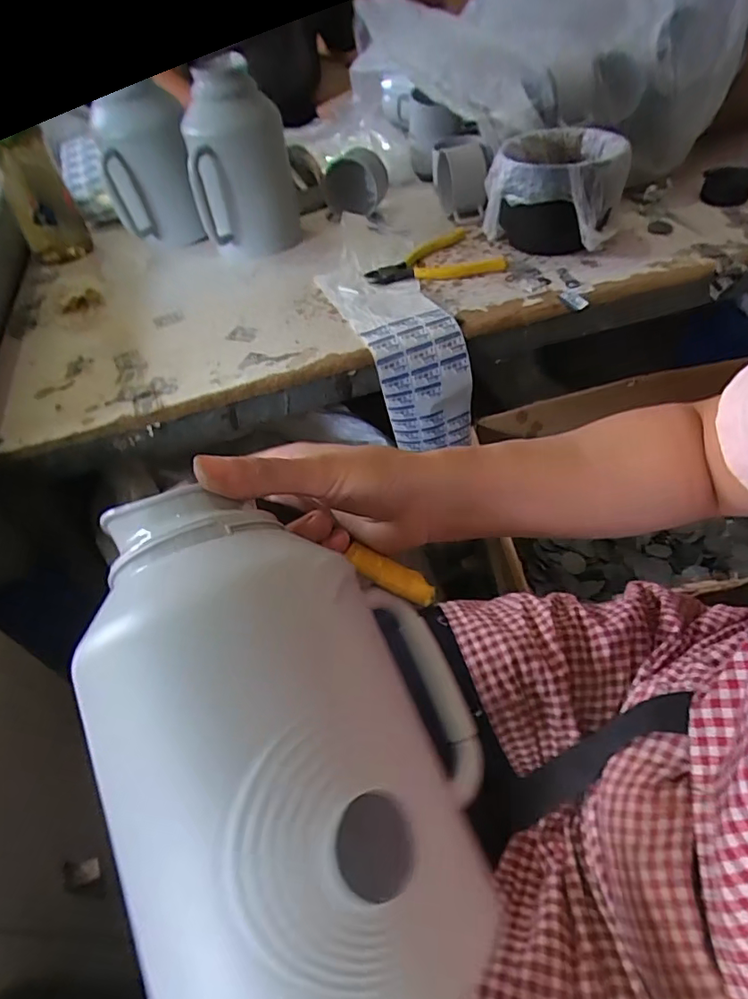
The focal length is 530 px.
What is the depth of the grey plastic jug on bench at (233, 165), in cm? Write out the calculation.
Edges: (216, 53), (257, 257)
True span ≈ 29.0 cm
Apparent span = √((257 - 216)² + (257 - 53)²) = 208 px
Depth = focal length · true span / apparent span = 530 · 29.0 / 208 = 73.9 cm
